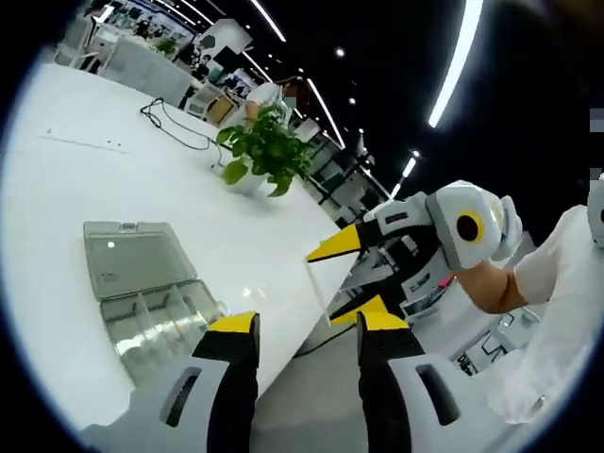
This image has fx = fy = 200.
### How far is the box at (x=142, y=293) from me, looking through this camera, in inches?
Approximately 6.3 in

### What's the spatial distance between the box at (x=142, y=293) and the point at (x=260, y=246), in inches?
Approximately 15.1 in

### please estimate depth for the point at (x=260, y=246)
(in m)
Approximately 0.537 m

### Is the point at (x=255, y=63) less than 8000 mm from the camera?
Yes

